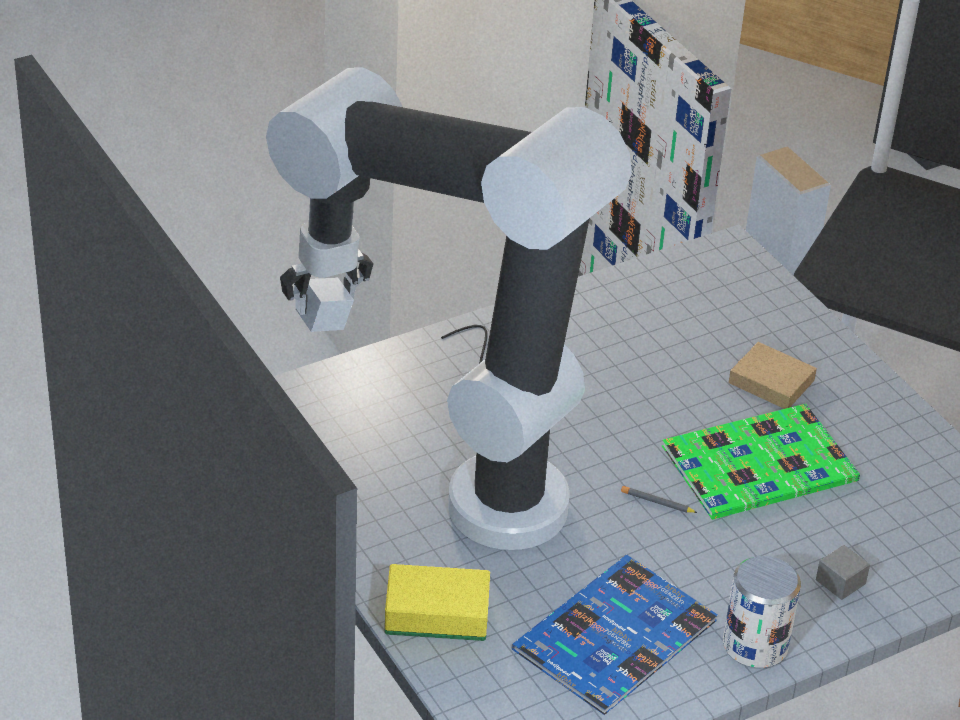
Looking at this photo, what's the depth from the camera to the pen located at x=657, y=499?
The depth is 272 cm.
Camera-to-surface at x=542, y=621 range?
Approximately 256 cm.
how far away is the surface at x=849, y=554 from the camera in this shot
Depth: 262 cm.
